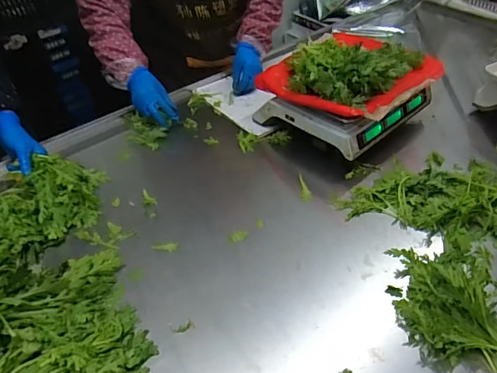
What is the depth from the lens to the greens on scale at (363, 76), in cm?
92.2
